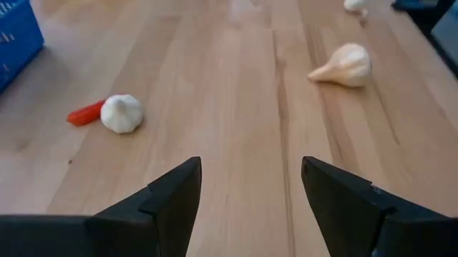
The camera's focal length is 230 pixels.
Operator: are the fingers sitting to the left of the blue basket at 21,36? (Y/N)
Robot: N
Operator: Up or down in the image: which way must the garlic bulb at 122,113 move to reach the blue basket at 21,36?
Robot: Up
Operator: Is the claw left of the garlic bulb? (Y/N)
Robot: N
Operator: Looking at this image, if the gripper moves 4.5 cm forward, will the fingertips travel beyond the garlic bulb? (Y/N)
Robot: N
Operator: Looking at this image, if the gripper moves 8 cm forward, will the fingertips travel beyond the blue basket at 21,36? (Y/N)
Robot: N
